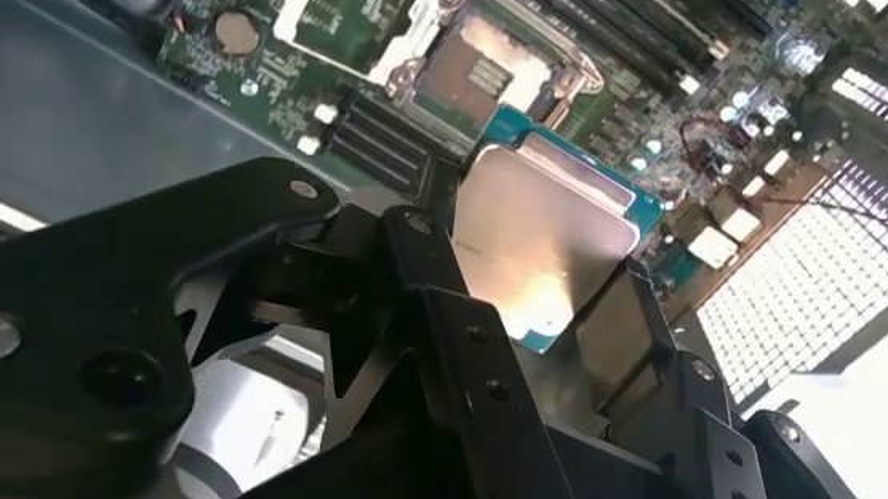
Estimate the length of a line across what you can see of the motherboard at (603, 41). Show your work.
Real span: about 33.3 cm
Endpoints: (167, 41), (884, 41)
Span in the image = 884 - 167 = 717 px
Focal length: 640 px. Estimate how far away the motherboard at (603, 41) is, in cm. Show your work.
Distance = focal length * real span / span in the image = 640 * 33.3 / 717 = 29.7 cm
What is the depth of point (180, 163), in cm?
33.2
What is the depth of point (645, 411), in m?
0.114
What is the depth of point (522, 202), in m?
0.133
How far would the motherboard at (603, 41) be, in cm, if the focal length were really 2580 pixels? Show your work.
Distance = focal length * real span / span in the image = 2580 * 33.3 / 717 = 119.8 cm
